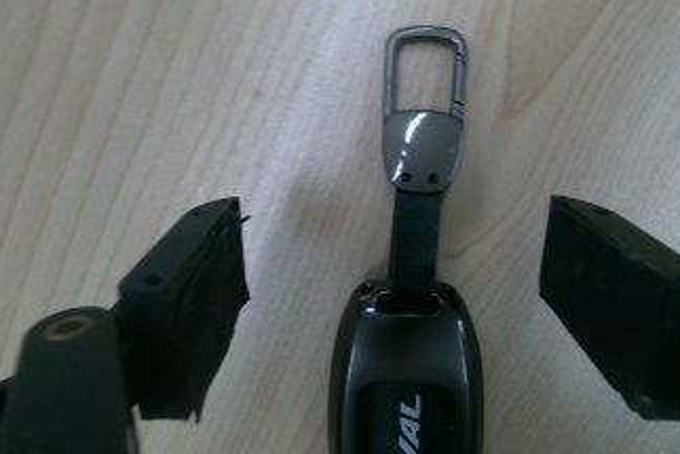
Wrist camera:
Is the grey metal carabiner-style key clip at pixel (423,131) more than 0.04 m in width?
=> no
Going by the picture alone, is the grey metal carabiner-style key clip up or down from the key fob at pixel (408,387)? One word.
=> up
